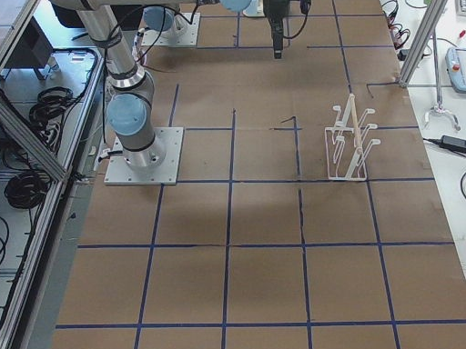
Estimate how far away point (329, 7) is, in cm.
169.7
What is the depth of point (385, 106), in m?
1.349
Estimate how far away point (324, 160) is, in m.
1.220
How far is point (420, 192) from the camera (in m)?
1.151
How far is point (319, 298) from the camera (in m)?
0.978
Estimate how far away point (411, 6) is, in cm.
181.0
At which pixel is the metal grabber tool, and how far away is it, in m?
(440, 108), 1.433 m
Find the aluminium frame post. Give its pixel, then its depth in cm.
(437, 4), 110.5 cm
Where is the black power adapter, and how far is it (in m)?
(448, 141), 1.338 m
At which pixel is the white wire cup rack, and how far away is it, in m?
(349, 145), 1.234 m
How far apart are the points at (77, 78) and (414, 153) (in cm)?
234.7
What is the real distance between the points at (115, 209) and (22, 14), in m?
1.276
